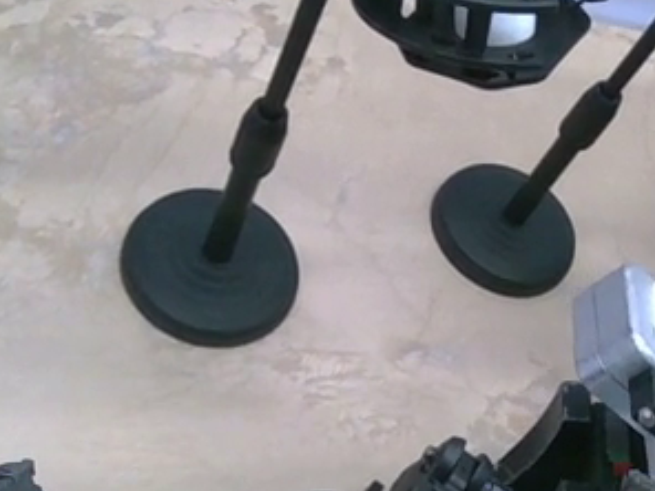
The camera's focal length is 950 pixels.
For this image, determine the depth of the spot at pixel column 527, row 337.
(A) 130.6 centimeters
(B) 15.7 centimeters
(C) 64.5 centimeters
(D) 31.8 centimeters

C

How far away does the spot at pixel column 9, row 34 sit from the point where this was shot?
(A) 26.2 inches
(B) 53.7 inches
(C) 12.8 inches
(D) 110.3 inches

A

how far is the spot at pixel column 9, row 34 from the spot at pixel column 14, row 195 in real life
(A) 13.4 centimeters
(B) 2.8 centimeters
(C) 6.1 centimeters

A

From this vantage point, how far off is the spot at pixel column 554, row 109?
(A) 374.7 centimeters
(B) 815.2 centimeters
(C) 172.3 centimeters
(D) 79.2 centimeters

D

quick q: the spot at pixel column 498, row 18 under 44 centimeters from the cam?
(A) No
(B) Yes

B

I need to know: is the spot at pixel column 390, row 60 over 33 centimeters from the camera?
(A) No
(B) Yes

B

